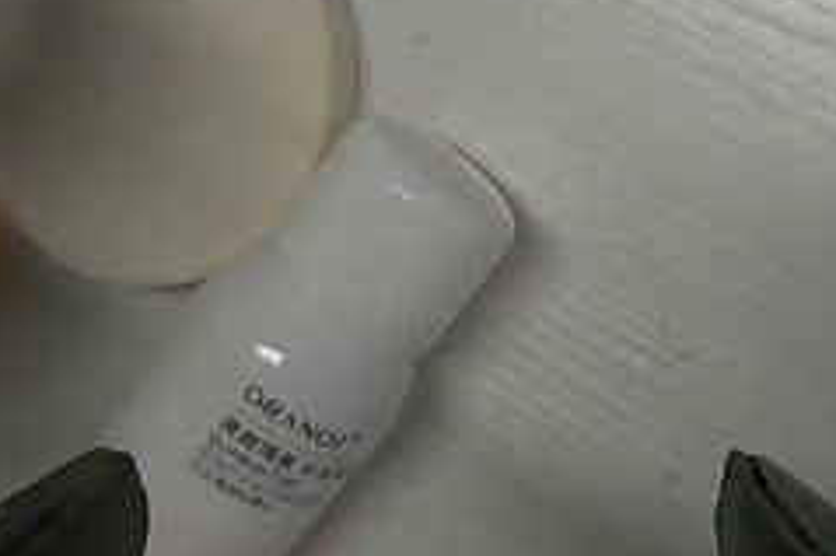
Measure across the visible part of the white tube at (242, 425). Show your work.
Actual span ≈ 4.2 cm
Edges: (158, 357), (335, 500)
Span in pixels = √((335 - 158)² + (500 - 357)²) = 228 px
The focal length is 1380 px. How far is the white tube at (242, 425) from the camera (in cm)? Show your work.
Distance from the camera = focal length × actual span / span in pixels = 1380 × 4.2 / 228 = 25.4 cm
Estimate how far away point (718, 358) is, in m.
0.255
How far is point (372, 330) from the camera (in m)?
0.240
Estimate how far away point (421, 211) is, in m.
0.234
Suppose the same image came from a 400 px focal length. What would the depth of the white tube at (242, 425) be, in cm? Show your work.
Distance from the camera = focal length × actual span / span in pixels = 400 × 4.2 / 228 = 7.4 cm
